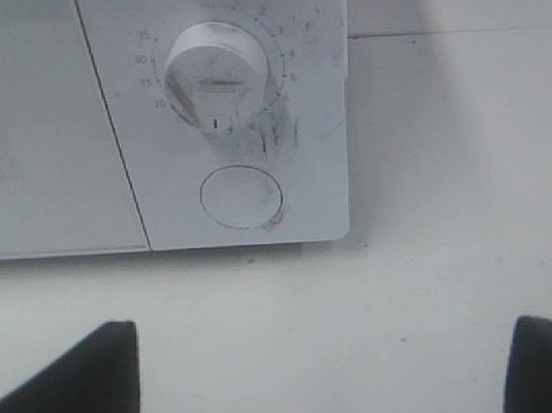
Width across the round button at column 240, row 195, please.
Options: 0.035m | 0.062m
0.035m
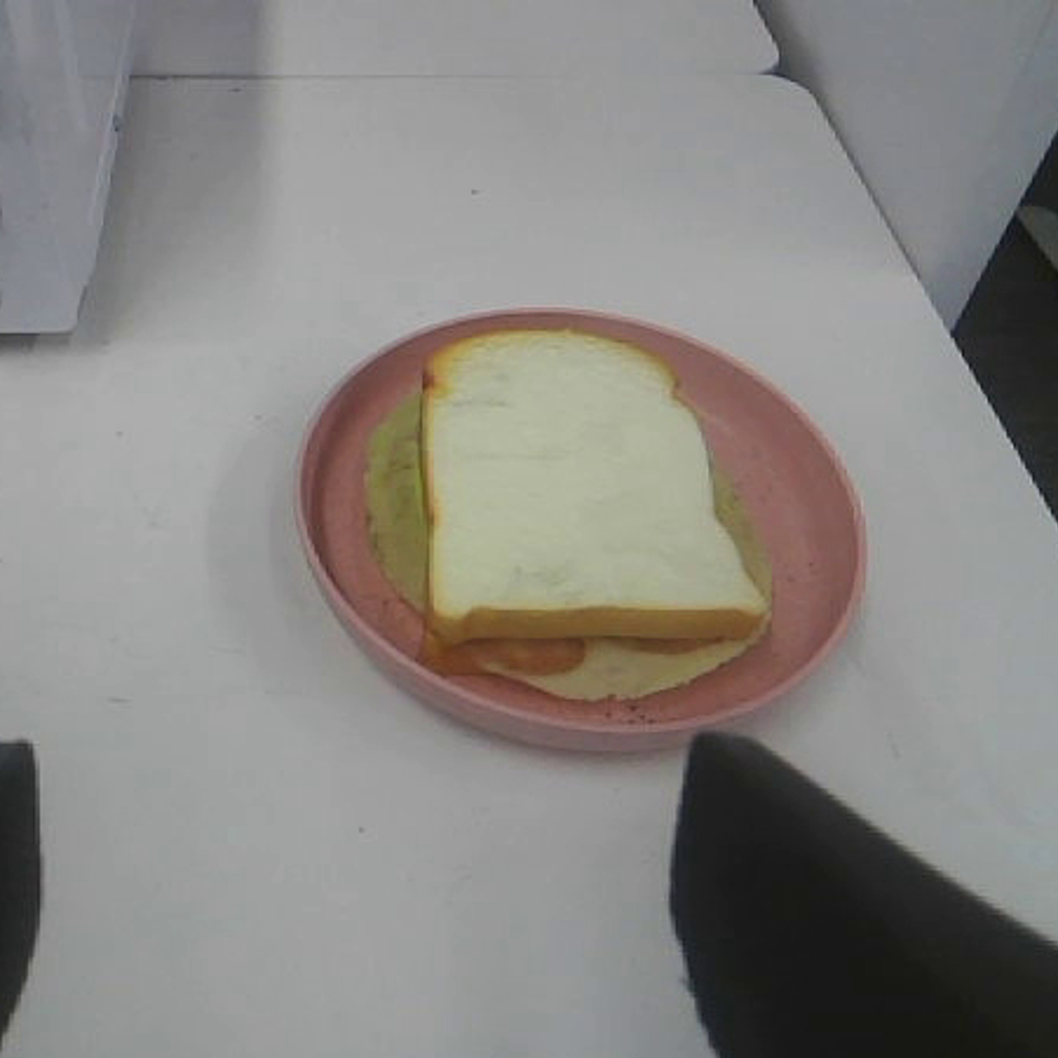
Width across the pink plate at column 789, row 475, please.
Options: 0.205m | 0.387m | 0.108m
0.205m
